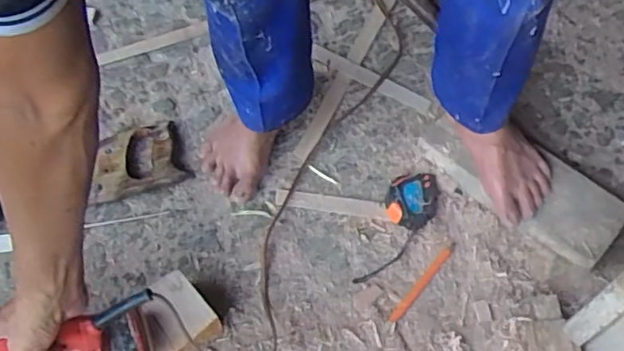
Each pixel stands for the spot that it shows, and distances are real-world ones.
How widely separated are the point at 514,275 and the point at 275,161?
0.405m

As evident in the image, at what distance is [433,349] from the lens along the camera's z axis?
84.7 centimetres

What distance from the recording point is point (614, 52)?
1.150 m

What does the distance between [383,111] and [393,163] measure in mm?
109

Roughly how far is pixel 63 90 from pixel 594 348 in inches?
27.56

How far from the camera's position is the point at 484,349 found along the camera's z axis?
2.781ft

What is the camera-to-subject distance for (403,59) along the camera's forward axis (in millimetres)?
1122

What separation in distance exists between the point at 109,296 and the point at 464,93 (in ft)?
1.858

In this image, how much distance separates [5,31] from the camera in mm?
379

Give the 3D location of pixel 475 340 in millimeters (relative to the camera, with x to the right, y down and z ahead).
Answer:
(223, 226, 854)

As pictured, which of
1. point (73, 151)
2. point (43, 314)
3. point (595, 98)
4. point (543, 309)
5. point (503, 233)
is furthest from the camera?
point (595, 98)

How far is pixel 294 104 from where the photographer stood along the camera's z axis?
902mm

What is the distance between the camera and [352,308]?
0.879m

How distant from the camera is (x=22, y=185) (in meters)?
0.492

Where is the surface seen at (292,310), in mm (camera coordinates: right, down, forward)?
(-27, 189, 875)

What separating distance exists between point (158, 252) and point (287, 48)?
0.355 metres

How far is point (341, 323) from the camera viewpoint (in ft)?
2.844

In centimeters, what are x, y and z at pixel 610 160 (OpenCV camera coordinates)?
(48.9, -2.4, 102.2)

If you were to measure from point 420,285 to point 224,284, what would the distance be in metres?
0.283

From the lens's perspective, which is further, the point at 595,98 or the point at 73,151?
the point at 595,98

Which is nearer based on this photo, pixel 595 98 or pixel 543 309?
pixel 543 309

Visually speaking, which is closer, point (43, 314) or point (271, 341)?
point (43, 314)

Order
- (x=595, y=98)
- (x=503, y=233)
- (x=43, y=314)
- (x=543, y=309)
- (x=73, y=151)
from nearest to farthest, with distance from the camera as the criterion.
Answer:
(x=73, y=151) → (x=43, y=314) → (x=543, y=309) → (x=503, y=233) → (x=595, y=98)
